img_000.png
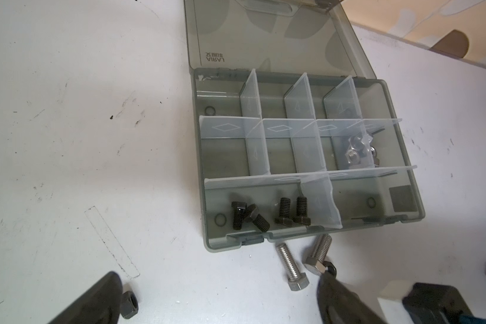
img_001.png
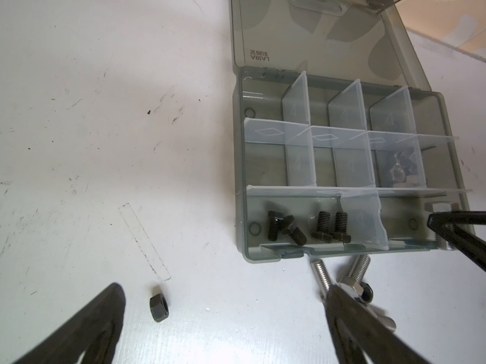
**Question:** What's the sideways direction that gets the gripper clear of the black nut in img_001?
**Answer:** right

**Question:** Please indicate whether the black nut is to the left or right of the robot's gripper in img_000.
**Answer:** left

